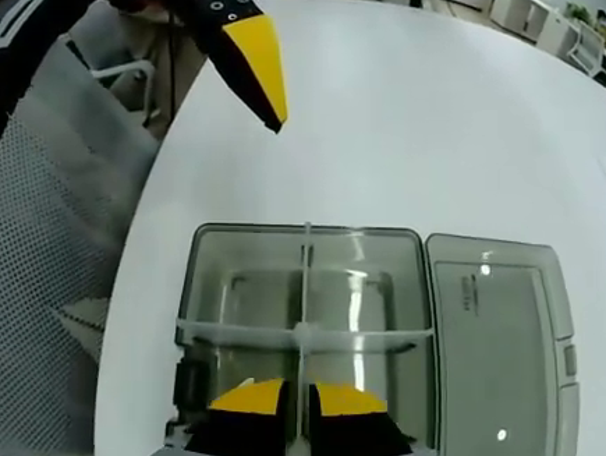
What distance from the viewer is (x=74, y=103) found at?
16.9 cm

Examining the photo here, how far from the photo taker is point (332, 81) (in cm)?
29.7

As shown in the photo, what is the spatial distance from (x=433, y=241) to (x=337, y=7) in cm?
54.5

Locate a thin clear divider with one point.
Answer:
(304,274)

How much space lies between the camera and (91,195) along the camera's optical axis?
192 millimetres

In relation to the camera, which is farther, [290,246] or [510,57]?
[510,57]

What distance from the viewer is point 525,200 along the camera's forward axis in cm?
21.5

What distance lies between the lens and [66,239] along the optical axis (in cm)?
17.1

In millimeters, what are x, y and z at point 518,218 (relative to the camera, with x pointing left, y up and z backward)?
(-185, 12, -204)

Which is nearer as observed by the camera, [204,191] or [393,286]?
[393,286]

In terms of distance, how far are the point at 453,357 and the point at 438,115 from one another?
0.798 ft

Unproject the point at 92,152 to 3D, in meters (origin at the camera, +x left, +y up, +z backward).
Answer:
(0.171, 0.065, -0.191)

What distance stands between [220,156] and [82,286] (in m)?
0.156

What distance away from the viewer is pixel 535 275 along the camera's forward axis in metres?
0.150

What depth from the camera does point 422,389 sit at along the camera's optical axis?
0.117m

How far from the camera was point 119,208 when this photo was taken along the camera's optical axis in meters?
0.215

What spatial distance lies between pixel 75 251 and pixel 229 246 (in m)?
0.138
